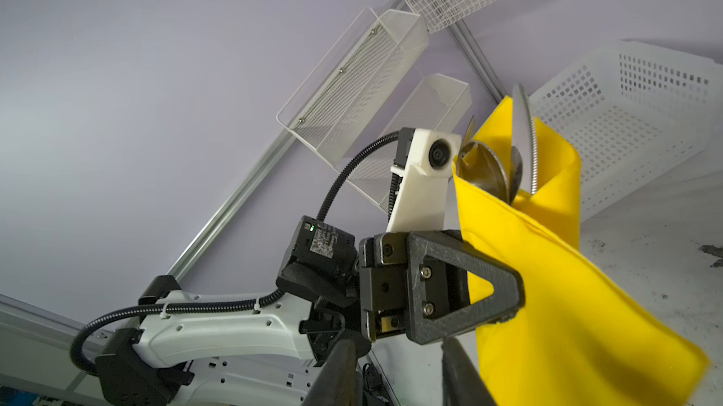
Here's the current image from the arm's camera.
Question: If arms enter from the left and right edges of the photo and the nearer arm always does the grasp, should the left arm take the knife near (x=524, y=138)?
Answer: no

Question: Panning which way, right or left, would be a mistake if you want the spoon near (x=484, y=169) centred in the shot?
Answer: left

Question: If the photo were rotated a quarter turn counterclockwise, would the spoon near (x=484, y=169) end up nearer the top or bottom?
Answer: top

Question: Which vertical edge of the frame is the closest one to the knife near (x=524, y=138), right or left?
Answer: right

